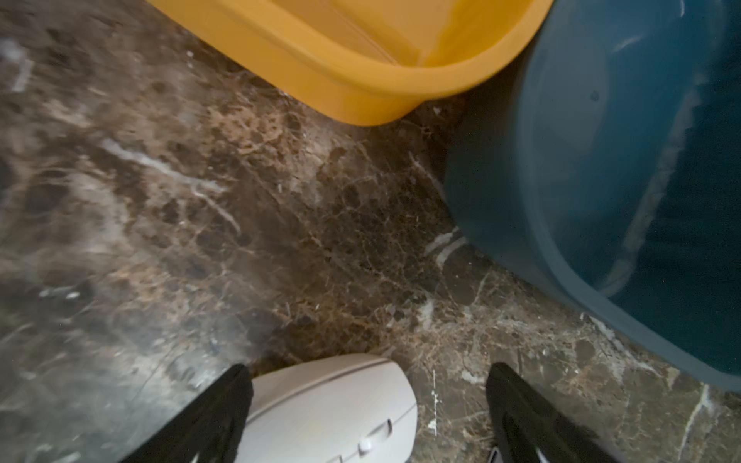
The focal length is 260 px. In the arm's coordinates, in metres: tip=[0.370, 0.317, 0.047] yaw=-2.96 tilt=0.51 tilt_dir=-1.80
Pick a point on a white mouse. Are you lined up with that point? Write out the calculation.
White mouse: at (320, 413)
Where the gripper would land: (354, 338)
Gap right in the picture: about -0.018 m
Gap up in the picture: about -0.016 m
Picture right, in the arm's axes = (cos(yaw), sin(yaw)) = (cos(-2.96), sin(-2.96)) = (-0.984, -0.181)
Picture up, in the arm's axes = (-sin(yaw), cos(yaw)) = (0.181, -0.984)
Move = gap right * picture right + gap up * picture up = -0.018 * (-0.984, -0.181) + (-0.016) * (0.181, -0.984) = (0.015, 0.019) m
Target = tip + move = (0.370, 0.317) + (0.015, 0.019) = (0.385, 0.336) m
Length of the move = sqrt(0.015^2 + 0.019^2) = 0.024 m
Lined up (within 0.02 m)? 0.024 >= 0.02, so no
